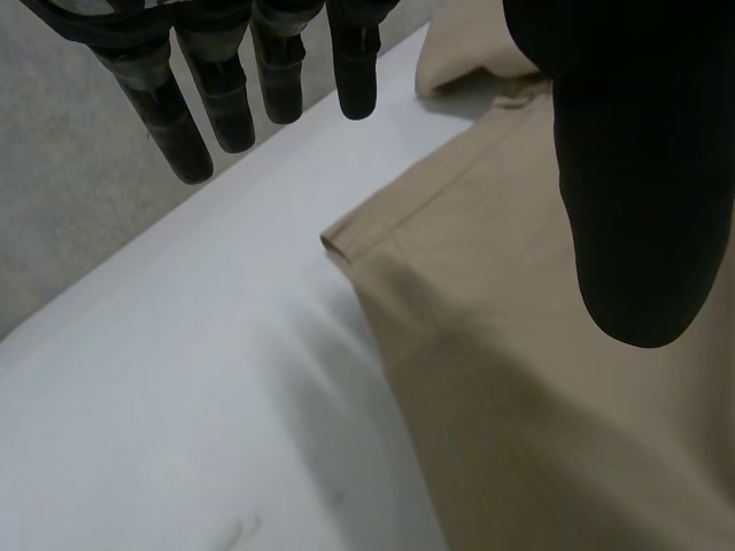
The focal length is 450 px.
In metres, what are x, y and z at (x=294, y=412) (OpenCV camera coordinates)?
(-0.037, 0.068, 0.228)

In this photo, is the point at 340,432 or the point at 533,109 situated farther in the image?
the point at 533,109

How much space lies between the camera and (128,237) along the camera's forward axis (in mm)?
652

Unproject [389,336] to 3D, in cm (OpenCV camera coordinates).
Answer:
(1.1, 2.9, 22.7)

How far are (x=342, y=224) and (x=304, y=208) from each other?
9.7 centimetres

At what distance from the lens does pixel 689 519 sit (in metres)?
0.12

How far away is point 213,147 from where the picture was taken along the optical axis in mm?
667

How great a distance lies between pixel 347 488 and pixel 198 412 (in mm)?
124

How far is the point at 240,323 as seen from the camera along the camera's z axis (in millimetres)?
315

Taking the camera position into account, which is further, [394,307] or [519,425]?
[394,307]

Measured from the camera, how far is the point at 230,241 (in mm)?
441

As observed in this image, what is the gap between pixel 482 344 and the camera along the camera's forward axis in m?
0.20

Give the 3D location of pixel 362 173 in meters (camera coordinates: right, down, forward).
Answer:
(-0.006, -0.094, 0.400)

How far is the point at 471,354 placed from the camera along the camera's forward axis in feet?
0.64

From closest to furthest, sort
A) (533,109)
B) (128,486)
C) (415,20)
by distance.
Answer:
1. (128,486)
2. (533,109)
3. (415,20)

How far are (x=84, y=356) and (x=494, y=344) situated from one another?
0.39 m

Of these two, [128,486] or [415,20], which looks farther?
[415,20]

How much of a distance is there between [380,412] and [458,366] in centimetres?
4.1

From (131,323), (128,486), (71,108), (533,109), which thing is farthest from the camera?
(71,108)

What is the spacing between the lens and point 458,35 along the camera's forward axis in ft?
1.31

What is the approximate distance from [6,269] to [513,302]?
26.65 inches

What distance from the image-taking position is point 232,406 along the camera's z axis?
254 mm

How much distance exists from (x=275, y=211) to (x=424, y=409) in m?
0.30
